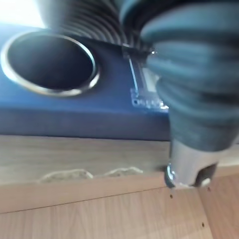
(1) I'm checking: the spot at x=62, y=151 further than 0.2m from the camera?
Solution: no
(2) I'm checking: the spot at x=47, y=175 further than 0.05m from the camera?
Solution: yes
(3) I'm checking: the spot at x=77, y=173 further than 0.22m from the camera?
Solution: no
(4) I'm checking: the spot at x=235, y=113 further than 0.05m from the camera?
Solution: yes
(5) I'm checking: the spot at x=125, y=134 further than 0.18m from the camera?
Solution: no
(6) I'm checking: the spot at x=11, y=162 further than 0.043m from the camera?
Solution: yes
